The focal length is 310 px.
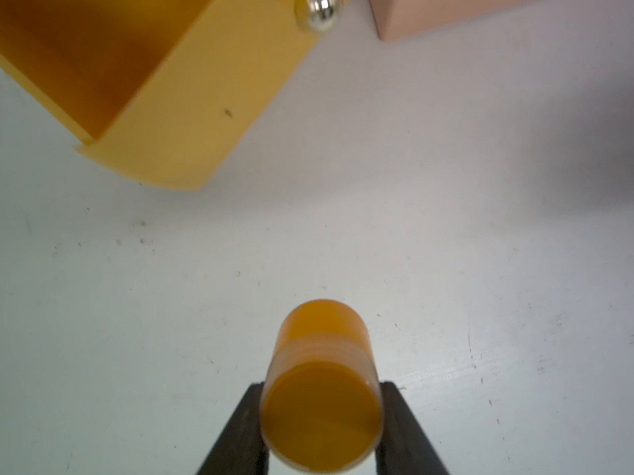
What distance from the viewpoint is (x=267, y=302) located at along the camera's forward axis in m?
0.279

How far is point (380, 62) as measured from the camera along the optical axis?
274mm

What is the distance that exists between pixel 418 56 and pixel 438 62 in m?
0.019

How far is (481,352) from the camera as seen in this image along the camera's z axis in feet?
0.882

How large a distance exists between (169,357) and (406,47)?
1.115ft

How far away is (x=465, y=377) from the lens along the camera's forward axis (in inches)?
10.61

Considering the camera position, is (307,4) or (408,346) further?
(408,346)

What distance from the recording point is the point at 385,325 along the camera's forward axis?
27.3 centimetres

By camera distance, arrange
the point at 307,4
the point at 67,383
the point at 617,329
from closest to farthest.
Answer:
the point at 307,4 → the point at 617,329 → the point at 67,383

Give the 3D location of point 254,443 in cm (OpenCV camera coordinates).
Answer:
(-1.5, 4.6, 7.6)

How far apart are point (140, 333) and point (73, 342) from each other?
0.204 feet

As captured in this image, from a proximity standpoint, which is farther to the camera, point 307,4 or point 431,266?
point 431,266

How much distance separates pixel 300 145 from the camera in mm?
278

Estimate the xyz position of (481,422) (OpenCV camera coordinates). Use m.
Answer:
(0.142, 0.149, 0.268)

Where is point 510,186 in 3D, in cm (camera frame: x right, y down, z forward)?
(17.4, -4.4, 26.8)

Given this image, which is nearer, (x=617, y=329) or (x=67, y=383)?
(x=617, y=329)

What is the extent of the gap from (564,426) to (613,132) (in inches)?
9.70

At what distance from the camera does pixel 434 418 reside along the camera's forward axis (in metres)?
0.270

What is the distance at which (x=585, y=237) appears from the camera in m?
0.264

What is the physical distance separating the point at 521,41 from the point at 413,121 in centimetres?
12.1

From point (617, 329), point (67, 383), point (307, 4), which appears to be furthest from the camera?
point (67, 383)

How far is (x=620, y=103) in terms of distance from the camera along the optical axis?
263mm

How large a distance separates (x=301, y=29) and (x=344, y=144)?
0.132 m
